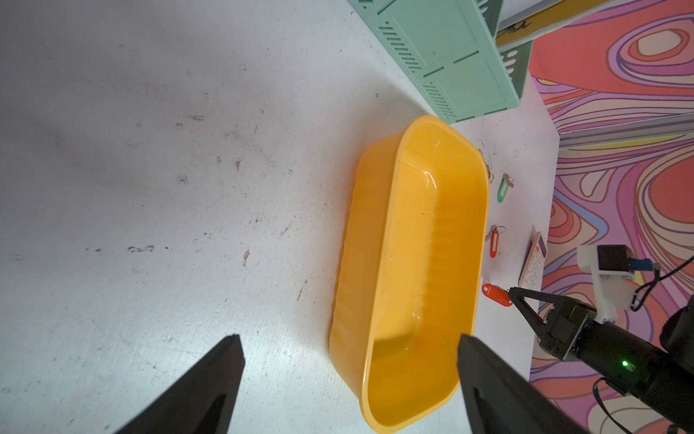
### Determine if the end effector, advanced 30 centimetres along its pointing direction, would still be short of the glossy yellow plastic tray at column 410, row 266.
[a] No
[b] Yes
[a] No

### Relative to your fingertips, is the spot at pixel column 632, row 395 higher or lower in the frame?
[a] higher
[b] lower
[b] lower

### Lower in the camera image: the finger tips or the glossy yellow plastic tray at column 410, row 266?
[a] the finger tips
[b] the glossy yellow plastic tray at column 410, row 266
[a] the finger tips

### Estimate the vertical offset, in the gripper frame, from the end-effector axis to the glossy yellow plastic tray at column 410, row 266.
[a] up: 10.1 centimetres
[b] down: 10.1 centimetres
[b] down: 10.1 centimetres

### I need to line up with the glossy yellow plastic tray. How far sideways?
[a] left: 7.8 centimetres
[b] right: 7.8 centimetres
[b] right: 7.8 centimetres

